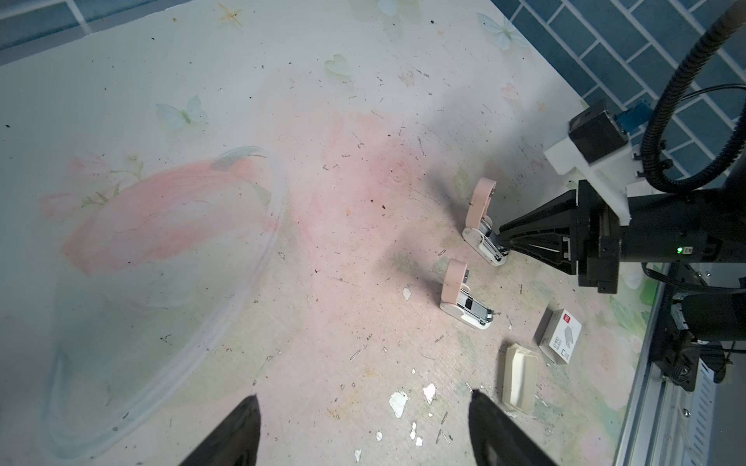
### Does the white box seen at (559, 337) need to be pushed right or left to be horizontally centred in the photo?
left

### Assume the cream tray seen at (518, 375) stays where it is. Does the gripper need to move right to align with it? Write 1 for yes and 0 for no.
1

